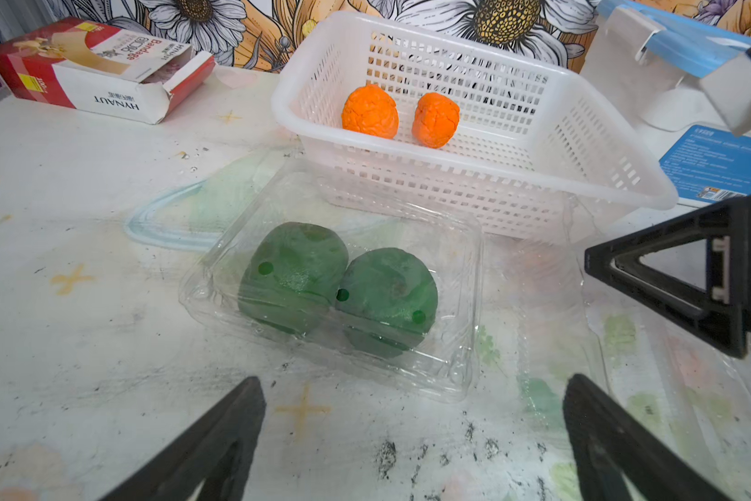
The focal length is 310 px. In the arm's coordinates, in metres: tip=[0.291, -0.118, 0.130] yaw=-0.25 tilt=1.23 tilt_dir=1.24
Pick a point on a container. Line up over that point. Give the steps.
Container: pixel (310, 194)
Where the gripper would land: (374, 460)
Offset right in the picture ≈ -0.084 m
Offset up in the picture ≈ 0.204 m
Picture right, in the arm's axes = (cos(yaw), sin(yaw)) = (cos(-0.25), sin(-0.25)) = (0.969, -0.247)
Picture up, in the arm's axes = (-sin(yaw), cos(yaw)) = (0.247, 0.969)
Move = offset right * picture right + offset up * picture up = -0.084 * (0.969, -0.247) + 0.204 * (0.247, 0.969) = (-0.031, 0.218) m
Goal = tip + move = (0.291, -0.118) + (-0.031, 0.218) = (0.260, 0.100) m
Length of the move = sqrt((-0.031)^2 + 0.218^2) = 0.220 m
Already lined up (within 0.02 m)? 0.220 >= 0.02, so no
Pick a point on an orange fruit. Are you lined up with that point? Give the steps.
Orange fruit: pixel (371, 109)
Where the gripper would land: (374, 460)
Offset right in the picture ≈ -0.036 m
Offset up in the picture ≈ 0.290 m
Picture right, in the arm's axes = (cos(yaw), sin(yaw)) = (cos(-0.25), sin(-0.25)) = (0.969, -0.247)
Picture up, in the arm's axes = (-sin(yaw), cos(yaw)) = (0.247, 0.969)
Move = offset right * picture right + offset up * picture up = -0.036 * (0.969, -0.247) + 0.290 * (0.247, 0.969) = (0.037, 0.290) m
Goal = tip + move = (0.291, -0.118) + (0.037, 0.290) = (0.328, 0.172) m
Length of the move = sqrt(0.037^2 + 0.290^2) = 0.292 m
Lined up (within 0.02 m)? 0.292 >= 0.02, so no
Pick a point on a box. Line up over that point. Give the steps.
Box: pixel (82, 65)
Where the gripper would land: (374, 460)
Offset right in the picture ≈ -0.324 m
Offset up in the picture ≈ 0.289 m
Picture right, in the arm's axes = (cos(yaw), sin(yaw)) = (cos(-0.25), sin(-0.25)) = (0.969, -0.247)
Picture up, in the arm's axes = (-sin(yaw), cos(yaw)) = (0.247, 0.969)
Move = offset right * picture right + offset up * picture up = -0.324 * (0.969, -0.247) + 0.289 * (0.247, 0.969) = (-0.243, 0.360) m
Goal = tip + move = (0.291, -0.118) + (-0.243, 0.360) = (0.048, 0.242) m
Length of the move = sqrt((-0.243)^2 + 0.360^2) = 0.434 m
Already lined up (within 0.02 m)? 0.434 >= 0.02, so no
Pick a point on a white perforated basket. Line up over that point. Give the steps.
White perforated basket: pixel (544, 143)
Where the gripper would land: (374, 460)
Offset right in the picture ≈ 0.211 m
Offset up in the picture ≈ 0.353 m
Picture right, in the arm's axes = (cos(yaw), sin(yaw)) = (cos(-0.25), sin(-0.25)) = (0.969, -0.247)
Picture up, in the arm's axes = (-sin(yaw), cos(yaw)) = (0.247, 0.969)
Move = offset right * picture right + offset up * picture up = 0.211 * (0.969, -0.247) + 0.353 * (0.247, 0.969) = (0.292, 0.290) m
Goal = tip + move = (0.291, -0.118) + (0.292, 0.290) = (0.583, 0.172) m
Length of the move = sqrt(0.292^2 + 0.290^2) = 0.412 m
Already lined up (within 0.02 m)? 0.412 >= 0.02, so no
